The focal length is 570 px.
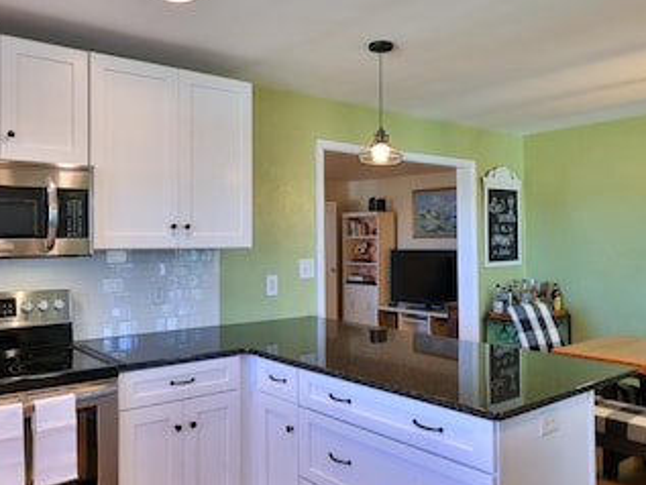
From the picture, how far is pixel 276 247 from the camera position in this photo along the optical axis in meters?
3.41

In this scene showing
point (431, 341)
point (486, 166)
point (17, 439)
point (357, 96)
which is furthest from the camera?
point (486, 166)

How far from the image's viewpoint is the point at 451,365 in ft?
7.35

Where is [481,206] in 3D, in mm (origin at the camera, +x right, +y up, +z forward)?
(1269, 293, 4842)

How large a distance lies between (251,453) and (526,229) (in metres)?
3.55

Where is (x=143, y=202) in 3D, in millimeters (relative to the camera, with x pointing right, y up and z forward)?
(-827, 182, 2540)

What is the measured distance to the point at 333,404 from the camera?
2207 millimetres

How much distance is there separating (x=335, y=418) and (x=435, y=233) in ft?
17.1

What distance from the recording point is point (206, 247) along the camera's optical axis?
110 inches

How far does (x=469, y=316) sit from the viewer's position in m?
4.83

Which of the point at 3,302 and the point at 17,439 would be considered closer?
the point at 17,439

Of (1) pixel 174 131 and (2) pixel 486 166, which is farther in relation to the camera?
(2) pixel 486 166

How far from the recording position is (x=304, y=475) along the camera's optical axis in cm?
234

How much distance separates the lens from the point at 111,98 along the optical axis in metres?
2.43

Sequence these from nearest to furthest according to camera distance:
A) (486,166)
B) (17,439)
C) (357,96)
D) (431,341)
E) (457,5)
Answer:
1. (17,439)
2. (457,5)
3. (431,341)
4. (357,96)
5. (486,166)

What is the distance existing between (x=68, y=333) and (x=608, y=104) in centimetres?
378

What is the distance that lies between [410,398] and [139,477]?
3.83 feet

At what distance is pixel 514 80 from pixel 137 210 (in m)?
2.27

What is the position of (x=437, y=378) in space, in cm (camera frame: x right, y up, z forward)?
(38, -47, 204)

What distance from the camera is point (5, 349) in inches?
92.0

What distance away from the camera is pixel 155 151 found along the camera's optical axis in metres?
2.58

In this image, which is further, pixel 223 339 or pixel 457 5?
pixel 223 339

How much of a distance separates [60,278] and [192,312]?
73cm
